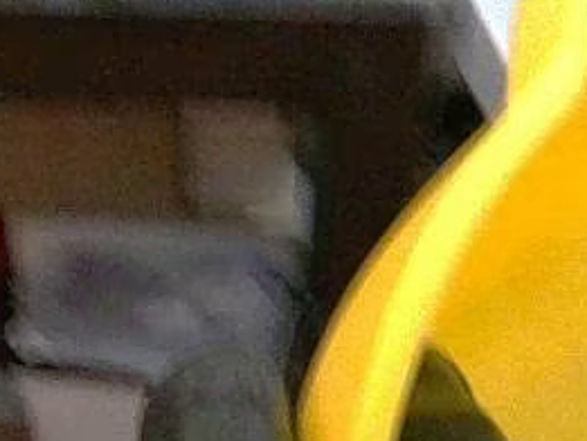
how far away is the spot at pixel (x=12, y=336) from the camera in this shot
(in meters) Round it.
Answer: 1.02 meters
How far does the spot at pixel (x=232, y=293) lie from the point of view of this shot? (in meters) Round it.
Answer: 1.08 meters
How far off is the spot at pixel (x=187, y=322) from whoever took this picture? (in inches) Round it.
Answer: 41 inches
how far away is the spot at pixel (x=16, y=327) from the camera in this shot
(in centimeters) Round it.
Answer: 103 centimeters
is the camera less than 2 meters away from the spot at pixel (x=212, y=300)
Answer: Yep
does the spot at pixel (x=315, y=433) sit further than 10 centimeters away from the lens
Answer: Nope
